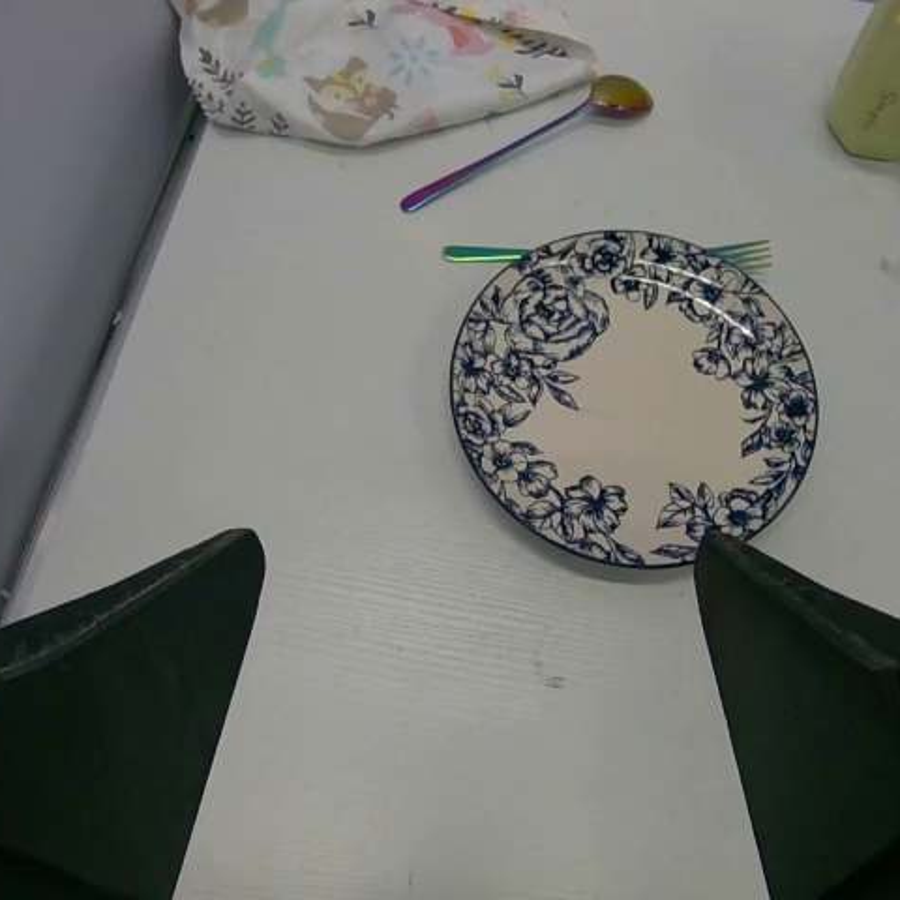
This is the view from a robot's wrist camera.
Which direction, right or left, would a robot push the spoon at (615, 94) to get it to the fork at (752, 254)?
right

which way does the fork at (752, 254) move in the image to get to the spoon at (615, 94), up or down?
up

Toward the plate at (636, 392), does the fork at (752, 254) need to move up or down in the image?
down

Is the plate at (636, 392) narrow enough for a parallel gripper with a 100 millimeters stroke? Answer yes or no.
no

